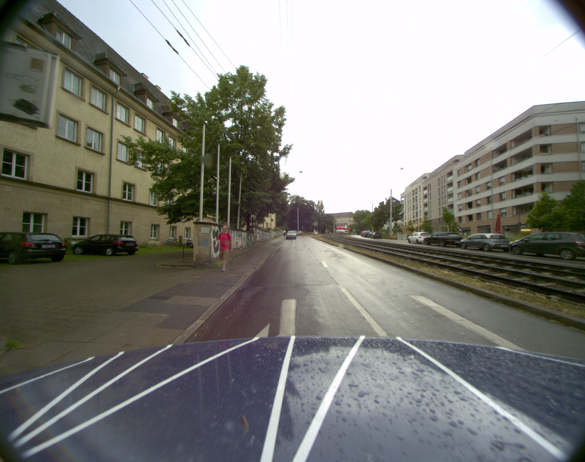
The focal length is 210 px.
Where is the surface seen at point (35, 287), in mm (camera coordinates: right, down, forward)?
(-7484, 1587, 5965)

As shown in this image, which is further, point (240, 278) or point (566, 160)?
point (566, 160)

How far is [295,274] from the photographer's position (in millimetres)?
8034

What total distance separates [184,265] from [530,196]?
158 ft

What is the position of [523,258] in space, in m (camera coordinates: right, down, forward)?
(15.38, 1.66, 13.74)

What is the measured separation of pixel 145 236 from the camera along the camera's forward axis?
22472 mm

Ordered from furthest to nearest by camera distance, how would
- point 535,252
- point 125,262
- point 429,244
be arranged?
point 429,244 > point 535,252 > point 125,262

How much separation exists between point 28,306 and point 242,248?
32.3 ft

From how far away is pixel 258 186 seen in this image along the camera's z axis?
16.3 m

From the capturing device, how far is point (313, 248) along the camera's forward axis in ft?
61.3

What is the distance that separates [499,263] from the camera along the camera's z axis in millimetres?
10624

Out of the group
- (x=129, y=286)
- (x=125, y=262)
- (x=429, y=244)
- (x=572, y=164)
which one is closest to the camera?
(x=129, y=286)

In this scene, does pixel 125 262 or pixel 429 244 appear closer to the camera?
pixel 125 262

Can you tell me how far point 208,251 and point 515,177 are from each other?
5092 centimetres

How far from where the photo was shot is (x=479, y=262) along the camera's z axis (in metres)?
10.4

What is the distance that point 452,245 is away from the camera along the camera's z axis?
2096cm

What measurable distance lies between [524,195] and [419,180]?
4524cm

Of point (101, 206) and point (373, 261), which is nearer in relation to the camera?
point (373, 261)

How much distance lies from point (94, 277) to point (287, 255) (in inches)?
373

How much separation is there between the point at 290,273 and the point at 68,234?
18990 millimetres

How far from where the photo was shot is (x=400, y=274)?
25.3 ft

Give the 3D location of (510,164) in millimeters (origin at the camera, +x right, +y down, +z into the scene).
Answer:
(37697, -11970, 35752)

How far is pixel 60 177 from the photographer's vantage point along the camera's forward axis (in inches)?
611
